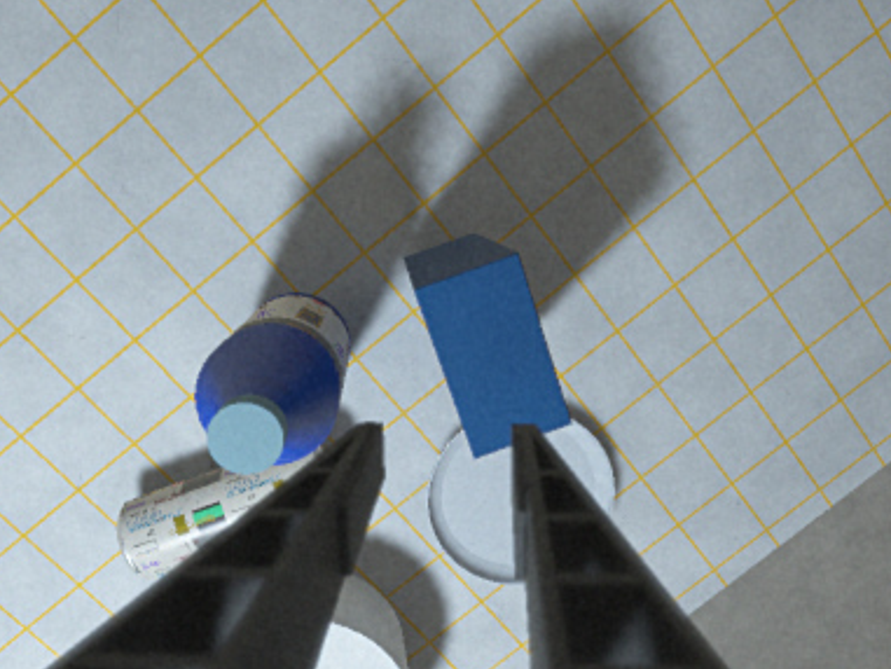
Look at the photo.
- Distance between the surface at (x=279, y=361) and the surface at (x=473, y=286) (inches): 4 in
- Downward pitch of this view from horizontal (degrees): 78°
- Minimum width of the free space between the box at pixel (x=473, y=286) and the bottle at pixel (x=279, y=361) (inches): 2 in
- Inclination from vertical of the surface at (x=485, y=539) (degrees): 90°
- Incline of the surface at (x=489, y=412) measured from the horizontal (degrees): 0°
